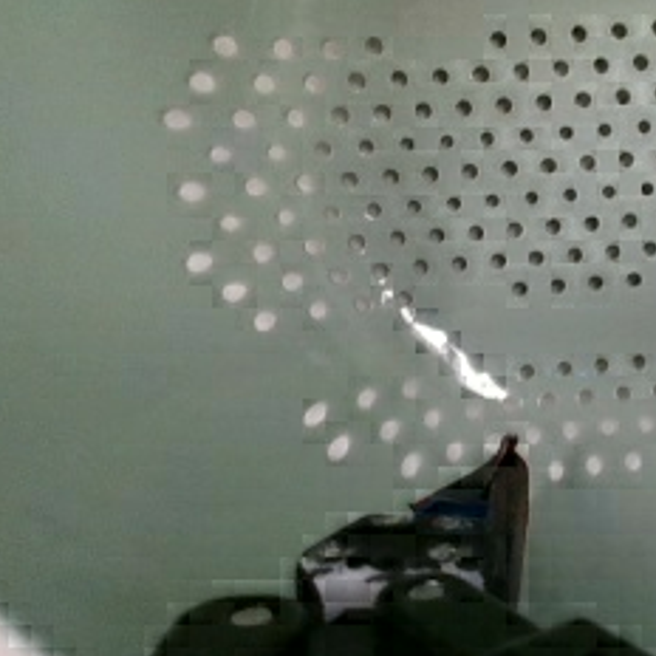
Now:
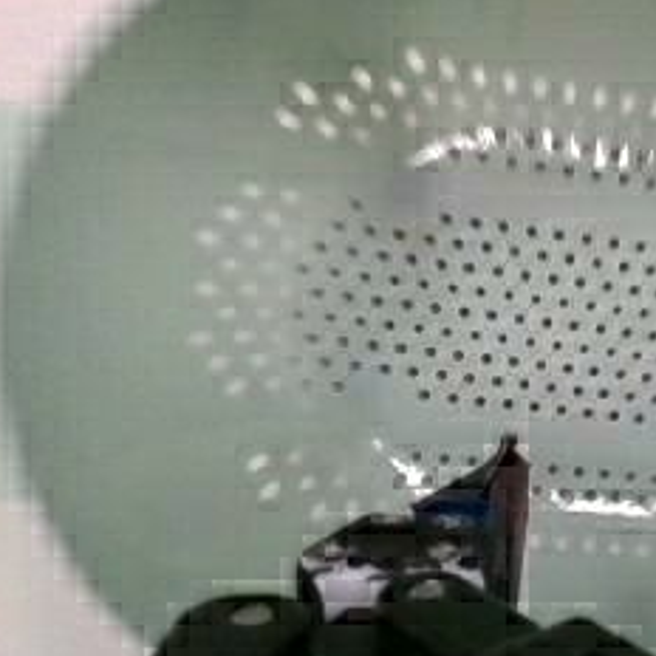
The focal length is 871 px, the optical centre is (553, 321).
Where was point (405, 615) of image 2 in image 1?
on the gripper
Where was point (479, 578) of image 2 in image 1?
on the gripper
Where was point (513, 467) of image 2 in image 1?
on the gripper
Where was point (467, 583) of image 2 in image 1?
on the gripper
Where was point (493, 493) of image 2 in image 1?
on the gripper
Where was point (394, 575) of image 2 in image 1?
on the gripper
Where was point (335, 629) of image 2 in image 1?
on the gripper
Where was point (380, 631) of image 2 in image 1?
on the gripper
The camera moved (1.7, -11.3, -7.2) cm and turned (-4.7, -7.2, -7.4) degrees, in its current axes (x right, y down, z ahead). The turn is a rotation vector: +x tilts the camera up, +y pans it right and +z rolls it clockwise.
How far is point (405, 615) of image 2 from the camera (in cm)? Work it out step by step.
In image 1: it moves with the camera, so can't triangulate
Estimated depth ~ 9.9 cm
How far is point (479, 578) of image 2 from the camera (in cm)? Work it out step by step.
In image 1: it moves with the camera, so can't triangulate
Estimated depth ~ 11.0 cm
